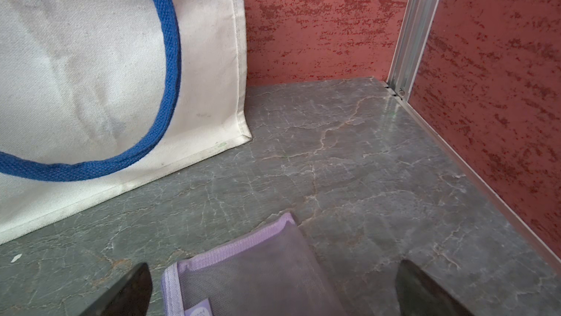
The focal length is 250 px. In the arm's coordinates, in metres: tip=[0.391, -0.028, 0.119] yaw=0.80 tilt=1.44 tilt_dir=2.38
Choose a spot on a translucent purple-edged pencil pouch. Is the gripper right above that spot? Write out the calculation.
Translucent purple-edged pencil pouch: pixel (252, 302)
Where the gripper would land: below the image
Offset right in the image: about -0.020 m
Offset up in the image: about 0.038 m
Image right, in the arm's axes = (cos(yaw), sin(yaw)) = (cos(0.80), sin(0.80)) = (0.697, 0.717)
Image up, in the arm's axes = (-sin(yaw), cos(yaw)) = (-0.717, 0.697)
Move = offset right * image right + offset up * image up = -0.020 * (0.697, 0.717) + 0.038 * (-0.717, 0.697) = (-0.041, 0.012) m
Target = tip + move = (0.391, -0.028) + (-0.041, 0.012) = (0.350, -0.016) m
Distance to move = sqrt((-0.041)^2 + 0.012^2) = 0.043 m
Lined up (within 0.02 m)? 0.043 >= 0.02, so no
